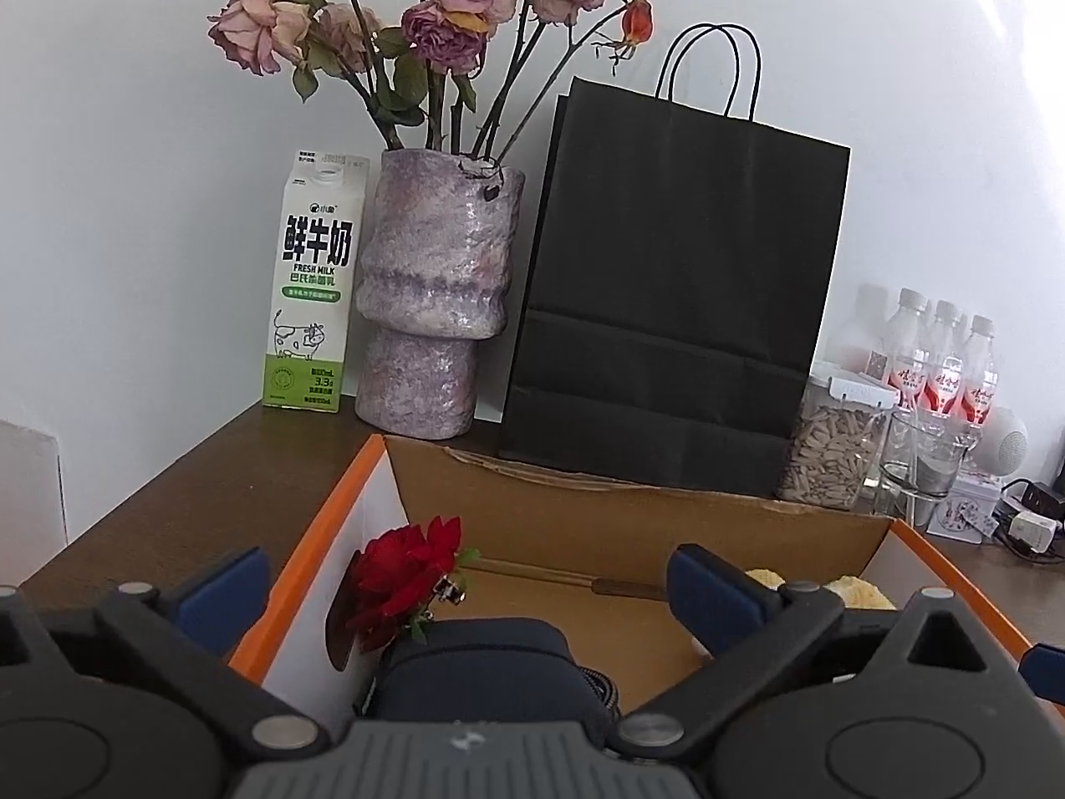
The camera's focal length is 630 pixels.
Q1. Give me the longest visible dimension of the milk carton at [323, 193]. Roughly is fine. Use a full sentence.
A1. In the real world, the longest dimension of the milk carton at [323, 193] is about 24 cm.

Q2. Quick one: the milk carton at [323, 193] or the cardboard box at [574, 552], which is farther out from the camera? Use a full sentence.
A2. Of the cardboard box at [574, 552] and the milk carton at [323, 193], the one farther from the camera is the milk carton.

